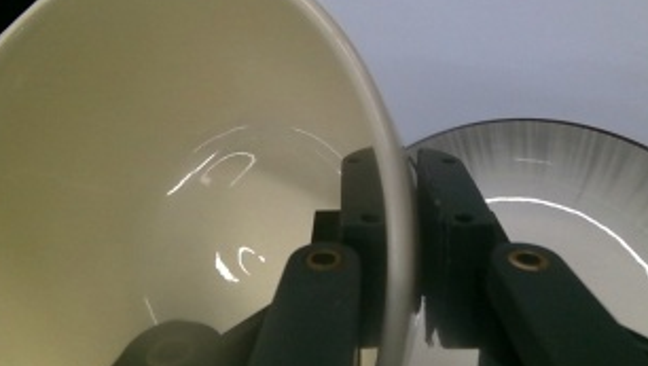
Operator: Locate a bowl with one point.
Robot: (140, 191)
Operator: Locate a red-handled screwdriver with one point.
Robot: I can't spot any red-handled screwdriver.
